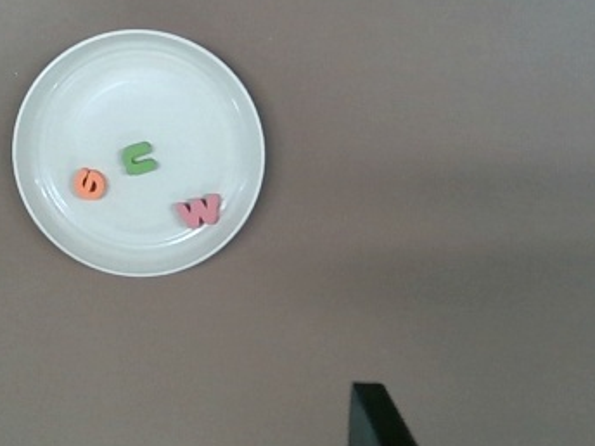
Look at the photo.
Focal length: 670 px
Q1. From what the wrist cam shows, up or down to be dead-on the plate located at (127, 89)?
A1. up

